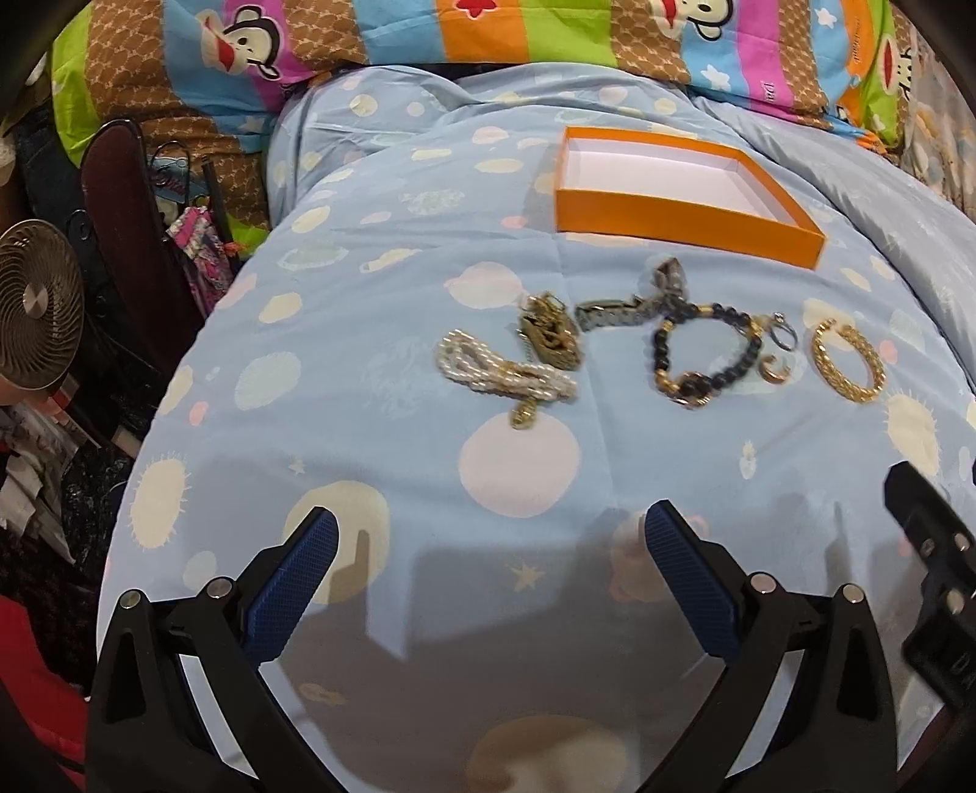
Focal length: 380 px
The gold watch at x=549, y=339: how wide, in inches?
0.9 in
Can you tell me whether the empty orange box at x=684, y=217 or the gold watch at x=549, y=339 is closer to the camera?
the gold watch
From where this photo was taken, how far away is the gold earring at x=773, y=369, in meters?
0.148 m
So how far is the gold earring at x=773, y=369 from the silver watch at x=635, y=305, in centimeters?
8.1 cm
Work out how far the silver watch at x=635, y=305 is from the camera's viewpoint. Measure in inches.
7.0 in
